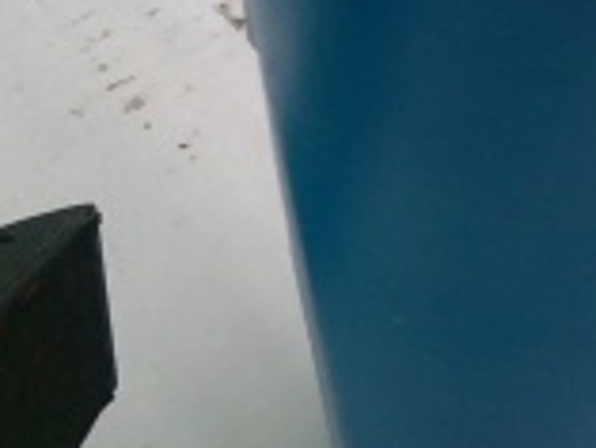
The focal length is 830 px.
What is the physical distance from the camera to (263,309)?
0.640ft

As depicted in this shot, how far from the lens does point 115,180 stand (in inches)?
8.80

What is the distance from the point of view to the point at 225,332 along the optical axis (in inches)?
7.59

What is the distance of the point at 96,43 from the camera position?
0.258 meters

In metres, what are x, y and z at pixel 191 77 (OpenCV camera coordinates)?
(-0.030, -0.043, 0.245)

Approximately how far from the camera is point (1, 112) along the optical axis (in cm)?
24.4

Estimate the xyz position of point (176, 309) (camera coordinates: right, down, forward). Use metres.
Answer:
(-0.027, 0.020, 0.198)

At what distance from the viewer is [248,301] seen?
197mm

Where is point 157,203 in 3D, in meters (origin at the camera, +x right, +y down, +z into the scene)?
(-0.035, -0.006, 0.217)

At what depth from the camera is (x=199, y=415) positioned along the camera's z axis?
0.595 feet

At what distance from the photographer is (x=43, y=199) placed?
8.76 inches

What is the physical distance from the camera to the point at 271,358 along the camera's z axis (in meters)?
0.187
